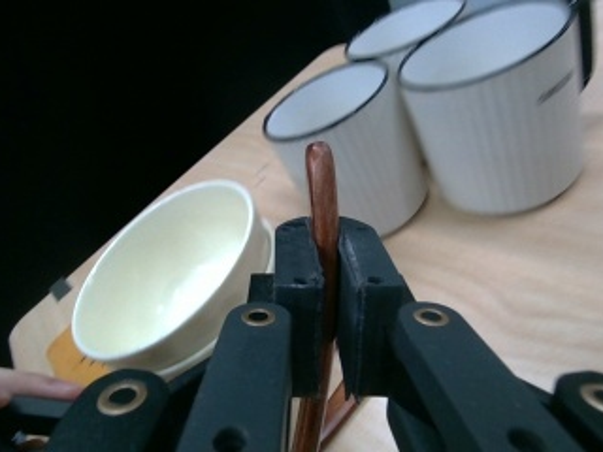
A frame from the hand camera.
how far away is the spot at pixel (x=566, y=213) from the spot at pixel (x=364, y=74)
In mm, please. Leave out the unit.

147

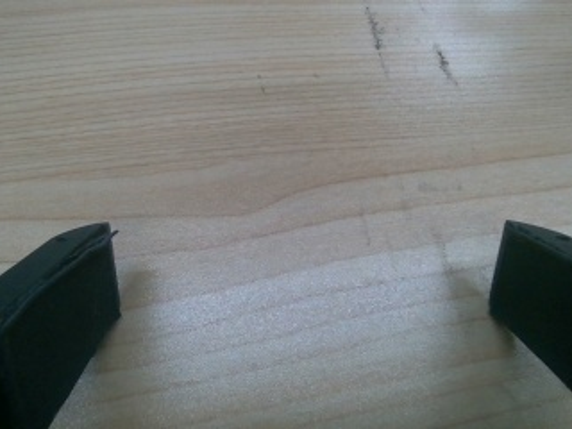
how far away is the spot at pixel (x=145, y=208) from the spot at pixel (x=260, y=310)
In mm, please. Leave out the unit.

47

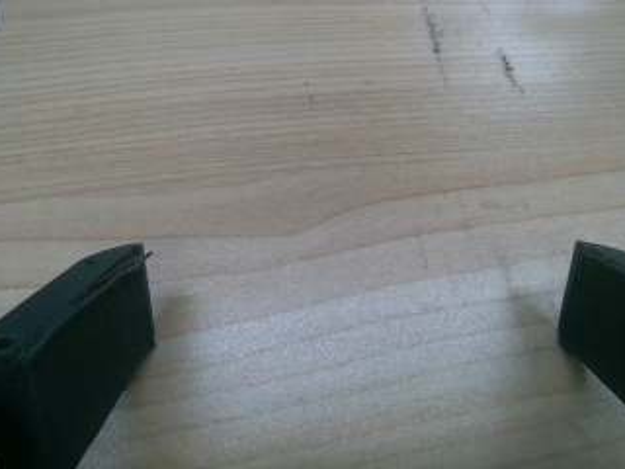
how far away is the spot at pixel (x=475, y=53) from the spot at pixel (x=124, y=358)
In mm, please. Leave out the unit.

142

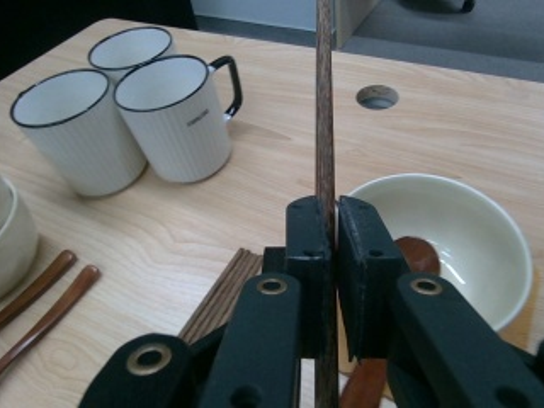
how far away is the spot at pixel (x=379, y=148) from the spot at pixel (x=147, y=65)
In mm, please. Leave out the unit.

243

